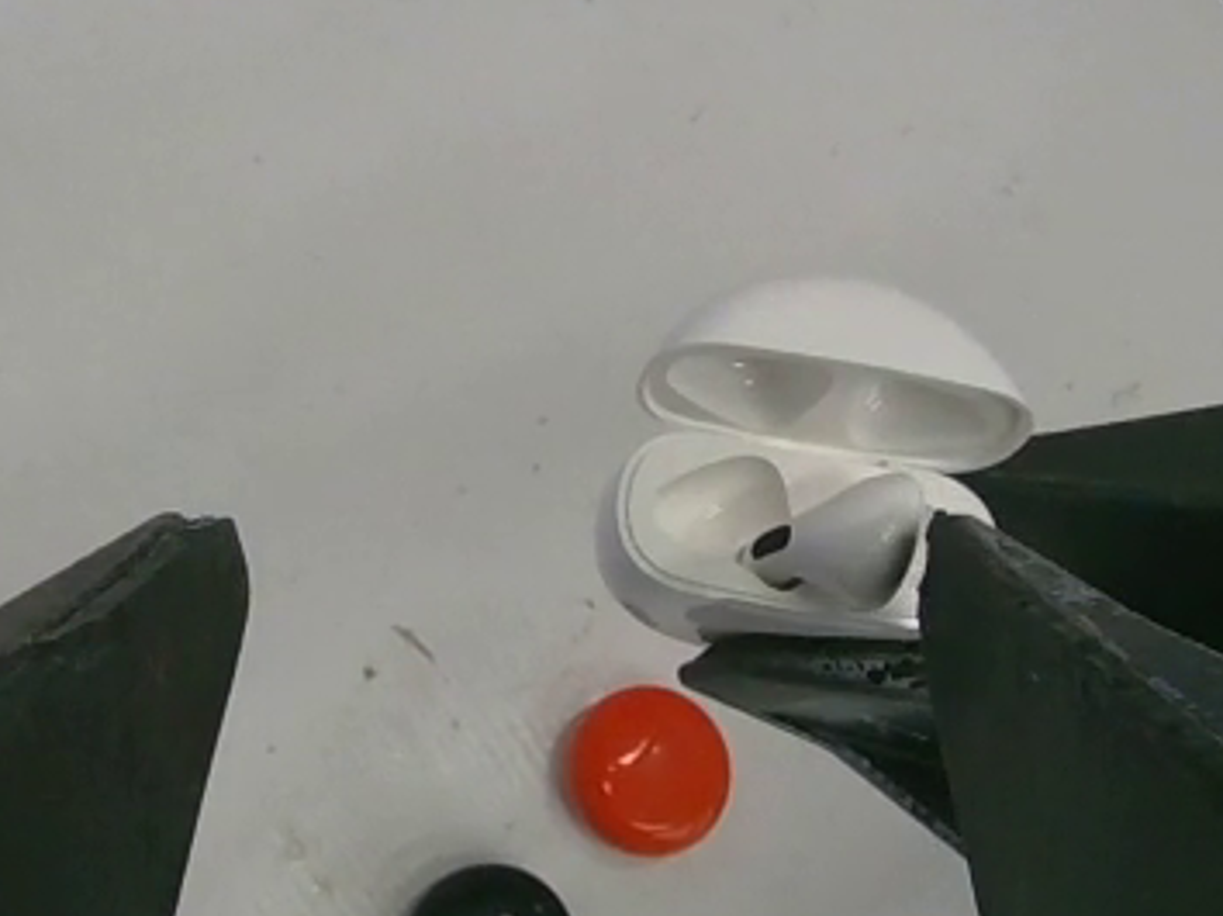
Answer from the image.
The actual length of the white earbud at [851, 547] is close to 19 mm.
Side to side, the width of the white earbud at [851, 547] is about 13 mm.
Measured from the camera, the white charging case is 159 mm away.
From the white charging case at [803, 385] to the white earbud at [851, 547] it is 20 mm.
